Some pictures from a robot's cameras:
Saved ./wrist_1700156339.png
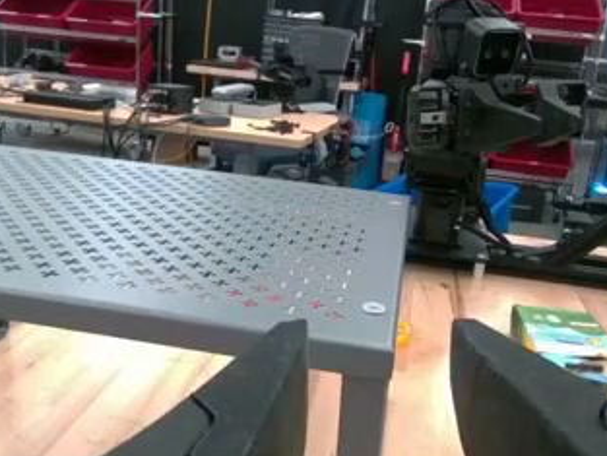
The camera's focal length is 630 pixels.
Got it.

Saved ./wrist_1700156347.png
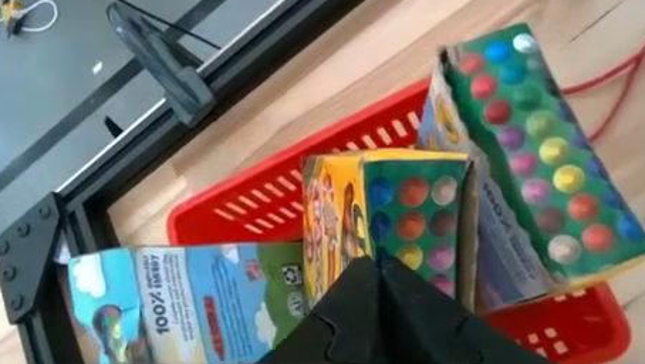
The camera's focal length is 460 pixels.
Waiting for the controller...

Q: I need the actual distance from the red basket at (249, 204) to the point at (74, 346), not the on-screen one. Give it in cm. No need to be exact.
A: 16 centimeters
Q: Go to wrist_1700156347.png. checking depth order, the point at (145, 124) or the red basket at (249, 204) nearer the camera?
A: the red basket at (249, 204)
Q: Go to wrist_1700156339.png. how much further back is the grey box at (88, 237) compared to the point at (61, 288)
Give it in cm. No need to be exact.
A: 6 centimeters
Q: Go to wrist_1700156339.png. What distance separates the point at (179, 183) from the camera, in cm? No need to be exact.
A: 41 centimeters
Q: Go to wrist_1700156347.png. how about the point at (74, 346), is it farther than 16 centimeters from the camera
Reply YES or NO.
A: YES
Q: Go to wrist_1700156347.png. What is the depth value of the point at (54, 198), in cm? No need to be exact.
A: 30 centimeters
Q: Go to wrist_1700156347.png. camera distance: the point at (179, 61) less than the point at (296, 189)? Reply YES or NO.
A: NO
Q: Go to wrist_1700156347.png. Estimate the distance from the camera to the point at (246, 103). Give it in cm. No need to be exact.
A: 28 centimeters
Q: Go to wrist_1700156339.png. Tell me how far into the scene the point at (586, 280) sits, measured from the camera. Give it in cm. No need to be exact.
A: 72 centimeters
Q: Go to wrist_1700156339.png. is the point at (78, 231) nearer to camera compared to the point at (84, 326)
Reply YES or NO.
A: NO
